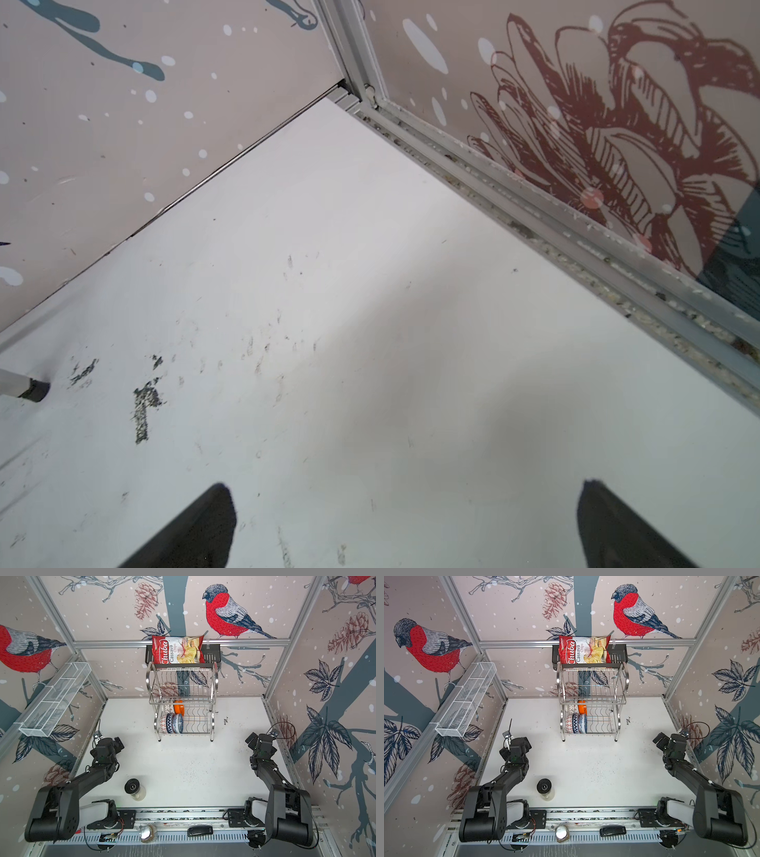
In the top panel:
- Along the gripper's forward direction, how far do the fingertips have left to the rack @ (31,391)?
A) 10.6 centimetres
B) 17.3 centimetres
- B
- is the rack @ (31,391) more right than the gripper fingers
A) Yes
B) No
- B
